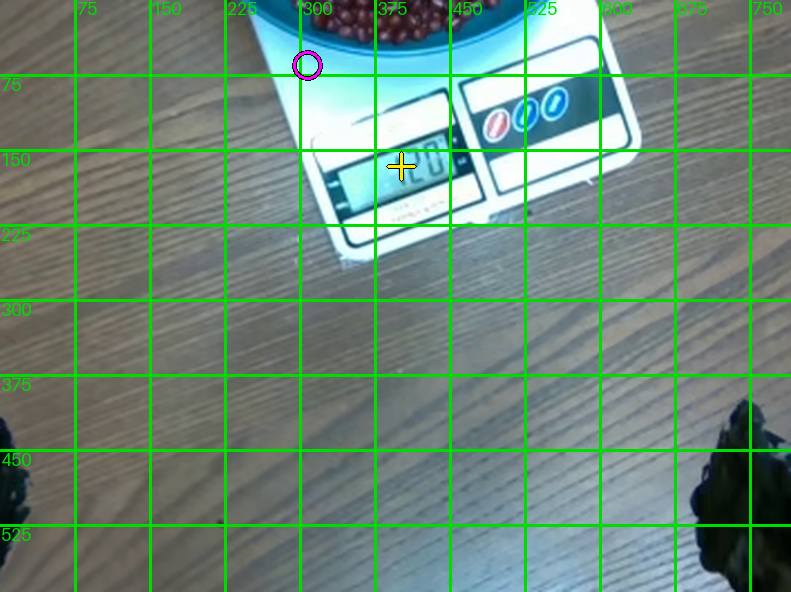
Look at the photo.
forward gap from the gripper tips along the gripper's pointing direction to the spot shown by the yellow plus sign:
24.1cm
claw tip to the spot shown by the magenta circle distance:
26.3cm
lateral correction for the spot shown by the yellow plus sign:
right
